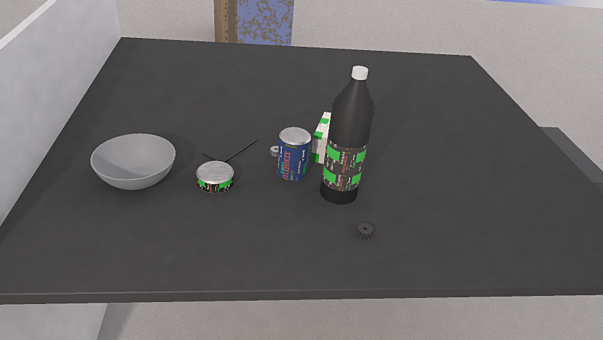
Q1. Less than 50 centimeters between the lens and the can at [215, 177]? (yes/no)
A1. no

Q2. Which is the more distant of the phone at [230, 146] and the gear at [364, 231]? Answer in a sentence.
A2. Checking the phone at [230, 146] against the gear at [364, 231], the farther from the camera turns out to be the phone.

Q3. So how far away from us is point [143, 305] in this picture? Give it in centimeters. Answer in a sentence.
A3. Along the camera's viewing axis, point [143, 305] is 158.6 centimeters out.

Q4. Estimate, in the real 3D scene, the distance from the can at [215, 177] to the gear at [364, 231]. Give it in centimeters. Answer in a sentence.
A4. Going straight from the can at [215, 177] to the gear at [364, 231] covers 35.1 centimeters.

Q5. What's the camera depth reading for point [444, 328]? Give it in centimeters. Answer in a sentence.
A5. Point [444, 328] lies at roughly 161.9 centimeters from the camera.

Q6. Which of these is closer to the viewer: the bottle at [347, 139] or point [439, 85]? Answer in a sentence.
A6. Depth-wise, of the bottle at [347, 139] and point [439, 85], the nearer is the bottle at [347, 139].

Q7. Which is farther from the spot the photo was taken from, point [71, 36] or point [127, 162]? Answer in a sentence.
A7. From the camera's viewpoint, the farther of point [71, 36] and point [127, 162] is point [71, 36].

